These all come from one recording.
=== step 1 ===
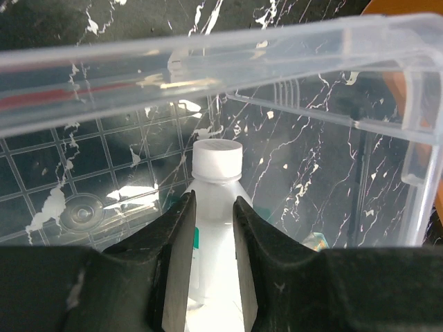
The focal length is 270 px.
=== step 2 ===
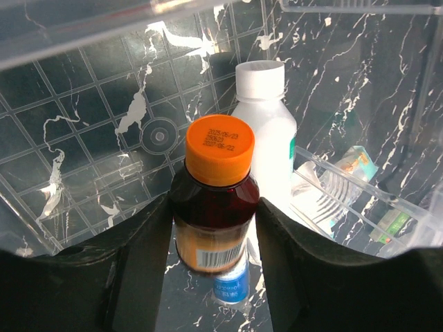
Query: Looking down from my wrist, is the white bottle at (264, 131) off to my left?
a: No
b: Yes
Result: a
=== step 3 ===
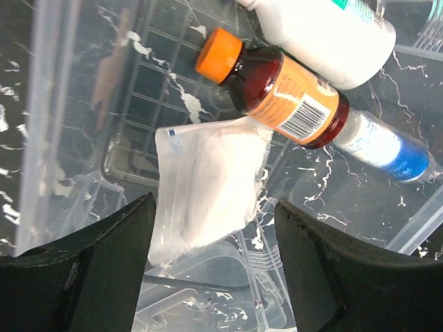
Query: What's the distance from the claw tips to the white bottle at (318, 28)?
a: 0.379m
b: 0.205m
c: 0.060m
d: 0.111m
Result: d
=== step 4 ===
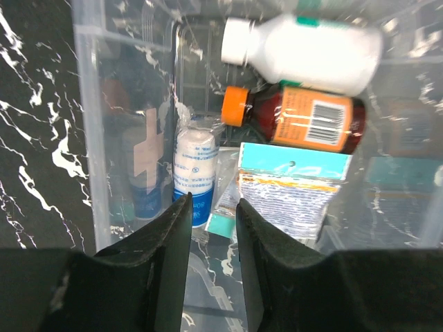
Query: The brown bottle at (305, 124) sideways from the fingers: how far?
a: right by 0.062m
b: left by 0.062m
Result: a
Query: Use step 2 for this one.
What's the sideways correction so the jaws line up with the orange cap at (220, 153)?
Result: Right by 0.003m
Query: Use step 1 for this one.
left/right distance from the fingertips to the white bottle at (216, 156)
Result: Right by 0.002m
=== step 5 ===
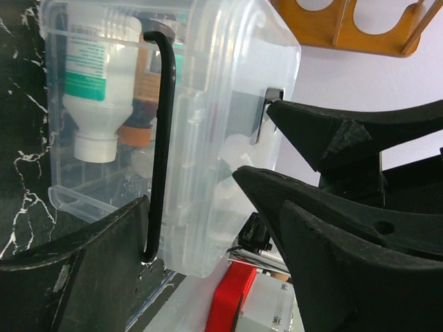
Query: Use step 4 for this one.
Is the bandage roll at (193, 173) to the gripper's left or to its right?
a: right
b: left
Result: b
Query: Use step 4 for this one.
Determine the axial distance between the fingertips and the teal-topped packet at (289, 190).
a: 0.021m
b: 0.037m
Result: b
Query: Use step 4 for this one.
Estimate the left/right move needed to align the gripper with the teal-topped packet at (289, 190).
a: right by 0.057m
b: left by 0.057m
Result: a
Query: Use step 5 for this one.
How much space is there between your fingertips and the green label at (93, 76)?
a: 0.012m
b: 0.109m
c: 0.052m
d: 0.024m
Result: b
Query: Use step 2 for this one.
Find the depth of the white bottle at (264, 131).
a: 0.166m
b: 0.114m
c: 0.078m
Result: a
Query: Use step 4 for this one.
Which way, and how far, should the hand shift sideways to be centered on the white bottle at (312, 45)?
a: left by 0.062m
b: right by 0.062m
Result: b
